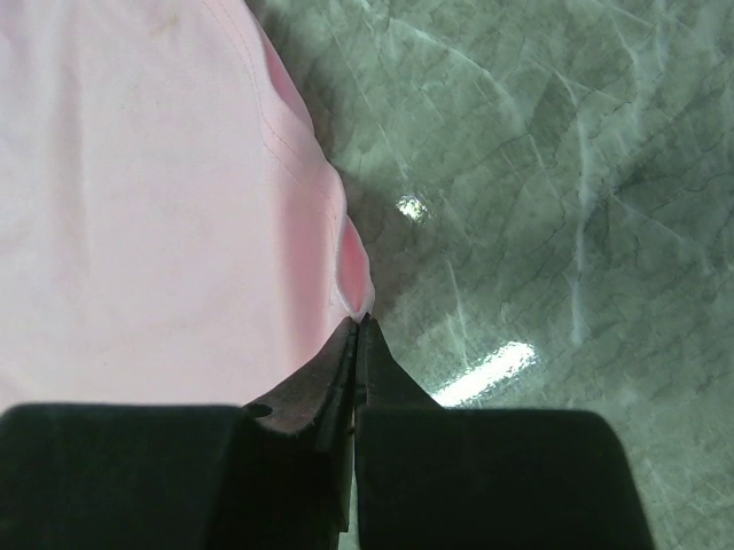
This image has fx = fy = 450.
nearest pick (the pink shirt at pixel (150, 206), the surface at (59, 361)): pink shirt at pixel (150, 206)
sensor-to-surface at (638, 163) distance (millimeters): 148
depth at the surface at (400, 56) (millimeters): 170
